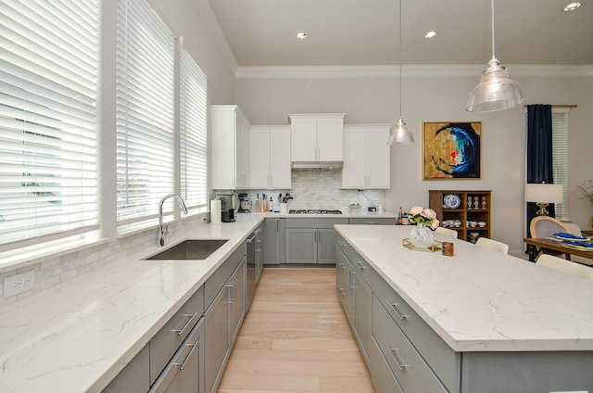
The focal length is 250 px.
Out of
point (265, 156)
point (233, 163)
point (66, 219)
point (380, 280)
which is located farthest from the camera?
point (265, 156)

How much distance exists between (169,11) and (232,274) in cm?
237

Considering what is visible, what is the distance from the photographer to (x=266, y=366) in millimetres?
1877

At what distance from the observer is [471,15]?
323cm

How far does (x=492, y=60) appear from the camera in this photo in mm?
1579

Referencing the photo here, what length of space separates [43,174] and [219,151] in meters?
2.33

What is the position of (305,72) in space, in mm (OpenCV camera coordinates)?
(164, -2311, 4590)

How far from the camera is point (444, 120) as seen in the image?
4633mm

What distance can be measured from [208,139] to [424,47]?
3.71m

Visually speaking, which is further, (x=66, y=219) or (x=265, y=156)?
(x=265, y=156)

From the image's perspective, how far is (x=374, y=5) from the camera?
3014mm

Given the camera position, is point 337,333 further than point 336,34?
No

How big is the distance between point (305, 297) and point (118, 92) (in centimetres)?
270

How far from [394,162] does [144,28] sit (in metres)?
4.14

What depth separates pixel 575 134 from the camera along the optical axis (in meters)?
4.56

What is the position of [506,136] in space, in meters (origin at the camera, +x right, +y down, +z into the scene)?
(3.96, -1.13, 4.63)

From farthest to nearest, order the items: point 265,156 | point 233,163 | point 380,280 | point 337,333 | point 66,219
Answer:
point 265,156, point 233,163, point 337,333, point 380,280, point 66,219

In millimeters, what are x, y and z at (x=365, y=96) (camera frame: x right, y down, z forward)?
(1307, -1886, 4652)

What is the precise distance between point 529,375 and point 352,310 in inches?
58.3

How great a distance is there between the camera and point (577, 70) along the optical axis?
4559 millimetres

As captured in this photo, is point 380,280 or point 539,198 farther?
point 539,198

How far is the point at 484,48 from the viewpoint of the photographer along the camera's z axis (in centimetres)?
398

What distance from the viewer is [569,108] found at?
4559mm
